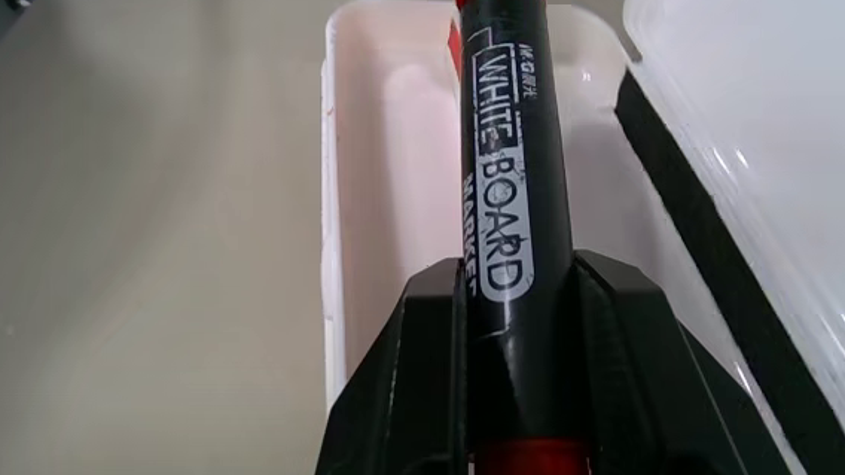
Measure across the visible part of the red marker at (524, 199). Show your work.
Actual size ≈ 1.7 cm
Endpoints: (462, 203), (568, 197)
Size in pixels = sqrt((568 - 462)^2 + (203 - 197)^2) = 106 px
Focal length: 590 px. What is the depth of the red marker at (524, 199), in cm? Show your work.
Depth = focal length * actual size / size in pixels = 590 * 1.7 / 106 = 9.5 cm
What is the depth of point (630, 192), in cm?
17.2
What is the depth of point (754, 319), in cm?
12.7
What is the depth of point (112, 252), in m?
0.161
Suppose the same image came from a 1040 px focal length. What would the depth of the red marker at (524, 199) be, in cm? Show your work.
Depth = focal length * actual size / size in pixels = 1040 * 1.7 / 106 = 16.7 cm
